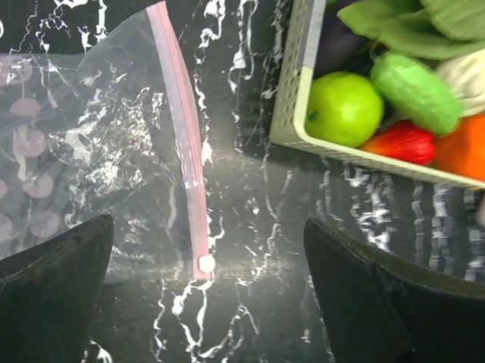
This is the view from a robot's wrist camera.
Operator: The gripper tips — how far from the cucumber at (408, 83)?
Robot: Around 10.4 inches.
Operator: distance left right from fingers to the leaf at (469, 19)?
Robot: Right: 8.8 inches.
Operator: Tool tip moves 8 inches along its heading. Still short of the bag at (49, 140) afterwards? Answer yes or no.
Robot: No.
